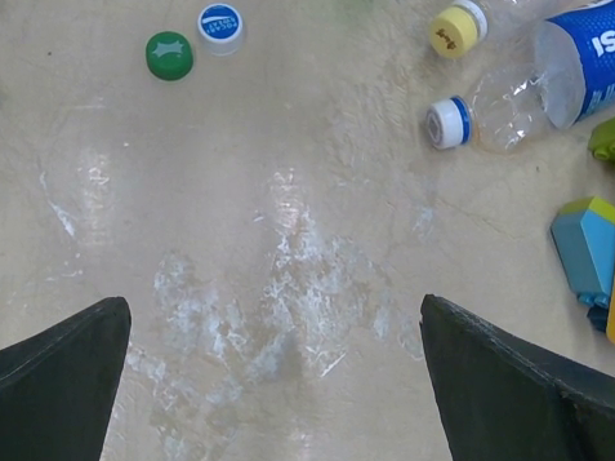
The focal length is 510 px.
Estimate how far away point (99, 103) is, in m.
0.32
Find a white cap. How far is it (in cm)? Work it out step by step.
Pixel: (221, 26)
Edges: (221, 4), (221, 56)
Apparent size = 56 - 4 = 52 px
Actual size: about 3.3 cm
Depth = focal length * actual size / apparent size = 510 * 3.3 / 52 = 32.4 cm
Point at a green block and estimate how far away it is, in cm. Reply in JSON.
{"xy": [610, 140], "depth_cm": 32.7}
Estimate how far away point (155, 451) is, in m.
0.29
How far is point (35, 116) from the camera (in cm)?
31.9
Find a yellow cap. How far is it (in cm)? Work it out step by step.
Pixel: (455, 34)
Edges: (440, 15), (469, 50)
Apparent size = sqrt((469 - 440)^2 + (50 - 15)^2) = 45 px
Actual size: about 2.8 cm
Depth = focal length * actual size / apparent size = 510 * 2.8 / 45 = 31.7 cm
